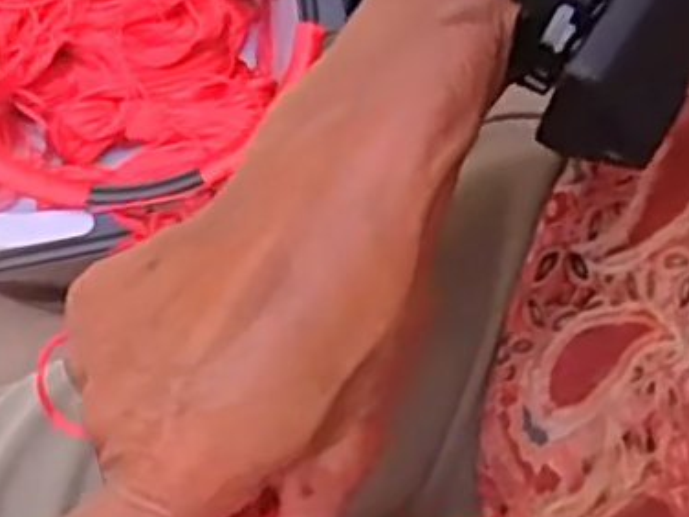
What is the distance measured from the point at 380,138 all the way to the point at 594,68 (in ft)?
0.18

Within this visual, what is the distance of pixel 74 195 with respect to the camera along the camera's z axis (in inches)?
28.08

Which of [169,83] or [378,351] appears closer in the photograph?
[378,351]

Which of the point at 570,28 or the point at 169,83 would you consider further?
the point at 169,83

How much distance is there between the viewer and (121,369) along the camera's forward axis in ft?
0.87

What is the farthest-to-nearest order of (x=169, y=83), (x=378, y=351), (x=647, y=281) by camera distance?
(x=169, y=83), (x=647, y=281), (x=378, y=351)

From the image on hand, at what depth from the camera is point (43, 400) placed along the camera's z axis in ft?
1.40

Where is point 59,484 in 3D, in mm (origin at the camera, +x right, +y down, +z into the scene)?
(-104, 82, 408)

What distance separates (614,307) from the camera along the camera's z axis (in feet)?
1.24

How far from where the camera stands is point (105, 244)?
0.71m

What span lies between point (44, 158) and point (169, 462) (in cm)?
61.2

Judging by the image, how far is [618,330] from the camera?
378 millimetres

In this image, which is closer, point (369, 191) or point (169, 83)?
point (369, 191)

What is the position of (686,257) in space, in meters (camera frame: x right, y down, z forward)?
(0.107, -0.001, 0.359)

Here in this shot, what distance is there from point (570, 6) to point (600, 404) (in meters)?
0.15

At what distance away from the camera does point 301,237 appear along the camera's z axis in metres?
0.27

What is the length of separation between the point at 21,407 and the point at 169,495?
0.657 feet

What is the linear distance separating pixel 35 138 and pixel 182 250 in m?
0.58

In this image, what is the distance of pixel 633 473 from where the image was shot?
0.37 metres

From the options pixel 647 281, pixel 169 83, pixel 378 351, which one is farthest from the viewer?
pixel 169 83

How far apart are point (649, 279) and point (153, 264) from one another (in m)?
0.17

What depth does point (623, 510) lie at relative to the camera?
0.37 meters

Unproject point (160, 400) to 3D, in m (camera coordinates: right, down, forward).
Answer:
(-0.042, 0.033, 0.258)
